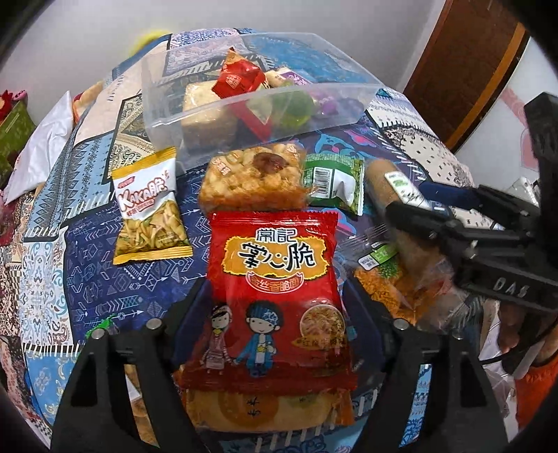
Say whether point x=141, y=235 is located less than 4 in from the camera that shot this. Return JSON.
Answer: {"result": false}
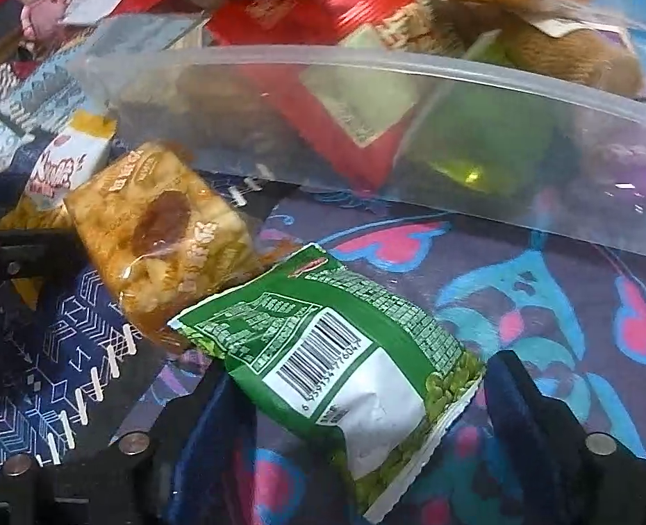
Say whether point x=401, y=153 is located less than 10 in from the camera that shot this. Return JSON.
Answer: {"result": true}
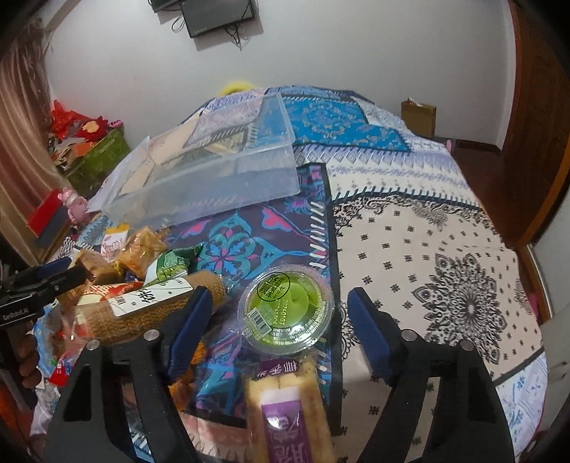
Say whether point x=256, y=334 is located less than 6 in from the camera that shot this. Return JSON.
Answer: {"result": true}
